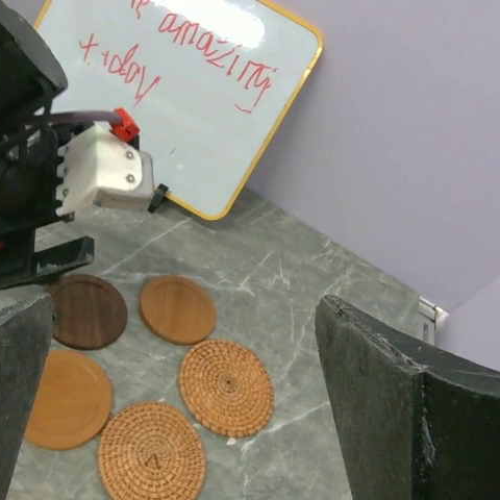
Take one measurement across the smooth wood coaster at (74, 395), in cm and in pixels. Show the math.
Physical size ≈ 8.4 cm
Edges: (59, 450), (86, 357)
Size in the image = √((86 - 59)² + (450 - 357)²) = 97 px
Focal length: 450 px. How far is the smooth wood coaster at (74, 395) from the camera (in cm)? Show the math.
Distance = focal length · physical size / size in the image = 450 · 8.4 / 97 = 39.0 cm
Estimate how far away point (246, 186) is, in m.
0.727
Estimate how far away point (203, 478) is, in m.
0.400
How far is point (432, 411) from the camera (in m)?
0.073
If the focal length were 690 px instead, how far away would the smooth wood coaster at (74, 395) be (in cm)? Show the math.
Distance = focal length · physical size / size in the image = 690 · 8.4 / 97 = 59.8 cm
